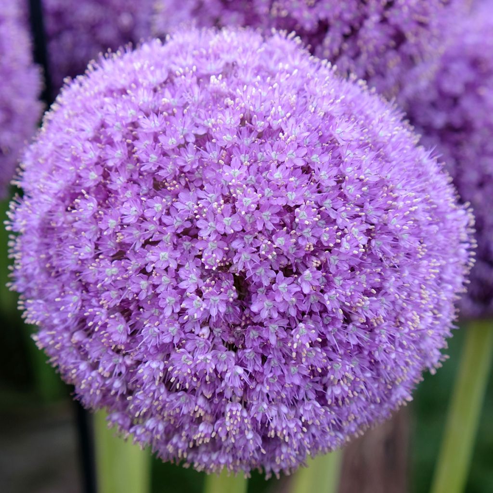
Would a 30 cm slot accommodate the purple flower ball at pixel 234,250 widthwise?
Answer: yes
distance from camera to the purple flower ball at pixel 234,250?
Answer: 27.5 cm
